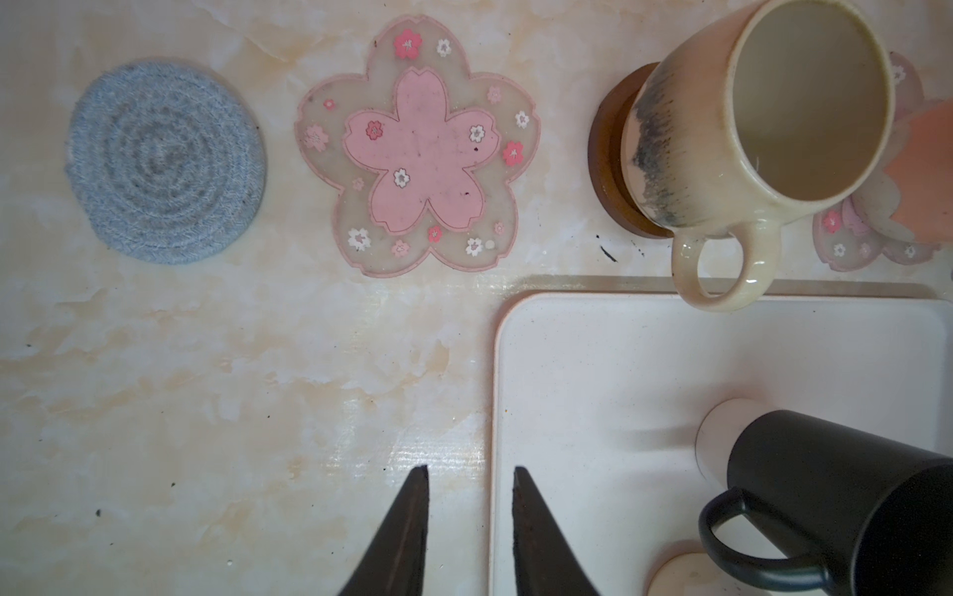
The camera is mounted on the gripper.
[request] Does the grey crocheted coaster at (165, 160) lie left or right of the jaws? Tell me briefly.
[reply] Looks like left.
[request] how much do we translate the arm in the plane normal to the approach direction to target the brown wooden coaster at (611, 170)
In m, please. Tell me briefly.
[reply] Adjust 0.097 metres to the right and 0.056 metres up.
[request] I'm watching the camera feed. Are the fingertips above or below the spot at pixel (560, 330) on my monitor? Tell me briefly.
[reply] In the 2D image, the fingertips are below the spot at pixel (560, 330).
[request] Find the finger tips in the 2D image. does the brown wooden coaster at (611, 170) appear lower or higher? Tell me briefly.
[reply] The brown wooden coaster at (611, 170) is higher in the 2D image.
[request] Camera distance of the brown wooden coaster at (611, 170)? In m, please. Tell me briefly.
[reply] The brown wooden coaster at (611, 170) sits about 0.221 metres away.
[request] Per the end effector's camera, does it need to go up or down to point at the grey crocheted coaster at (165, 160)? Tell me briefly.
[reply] That's a move up.
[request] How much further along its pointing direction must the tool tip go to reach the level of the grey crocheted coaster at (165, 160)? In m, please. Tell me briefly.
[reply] The grey crocheted coaster at (165, 160): 0.147 metres.
